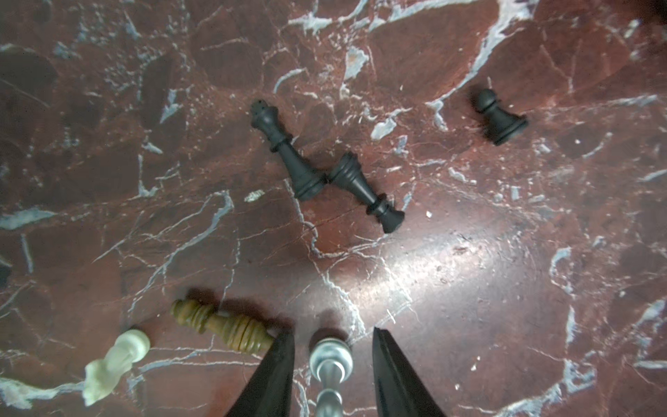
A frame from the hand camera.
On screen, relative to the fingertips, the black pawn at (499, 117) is higher.
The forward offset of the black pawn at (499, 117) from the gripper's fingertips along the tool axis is 0.048 meters.
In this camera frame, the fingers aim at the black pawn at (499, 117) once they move up.
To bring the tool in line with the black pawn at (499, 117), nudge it right.
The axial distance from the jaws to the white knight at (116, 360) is 0.015 meters.
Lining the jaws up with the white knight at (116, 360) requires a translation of 0.117 meters to the left and 0.038 meters down.
